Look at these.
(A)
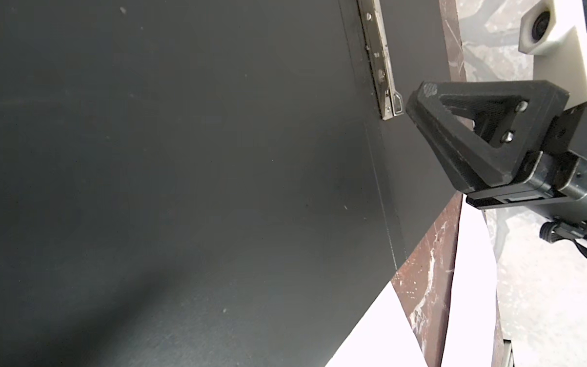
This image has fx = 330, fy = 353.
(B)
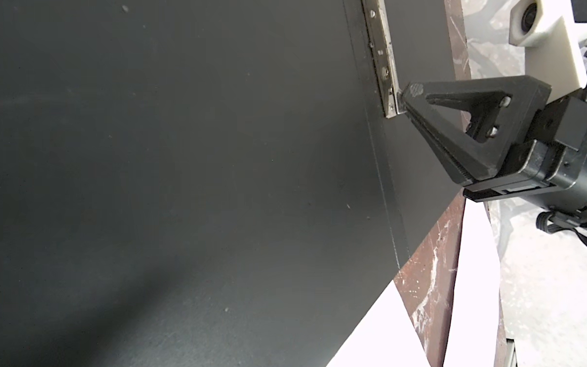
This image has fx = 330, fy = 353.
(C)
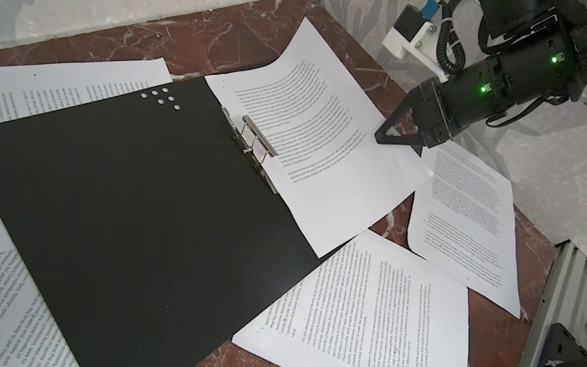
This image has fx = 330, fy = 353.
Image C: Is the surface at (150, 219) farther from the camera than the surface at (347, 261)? Nope
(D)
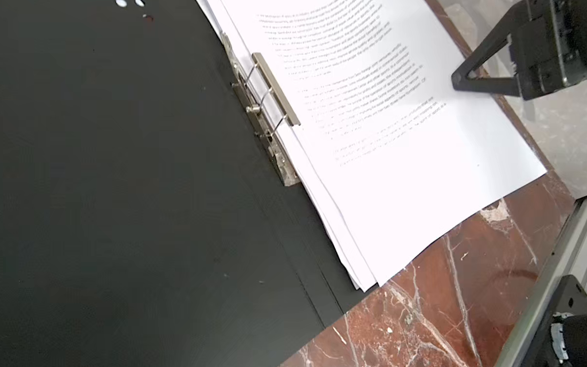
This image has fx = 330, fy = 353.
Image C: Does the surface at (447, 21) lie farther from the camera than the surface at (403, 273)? Nope
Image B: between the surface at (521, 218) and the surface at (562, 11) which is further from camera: The surface at (521, 218)
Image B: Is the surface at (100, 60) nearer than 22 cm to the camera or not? Yep
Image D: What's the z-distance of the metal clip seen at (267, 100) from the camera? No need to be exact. ~28 cm
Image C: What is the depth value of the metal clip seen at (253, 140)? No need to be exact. ~44 cm
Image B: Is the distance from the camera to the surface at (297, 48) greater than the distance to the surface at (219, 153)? Yep
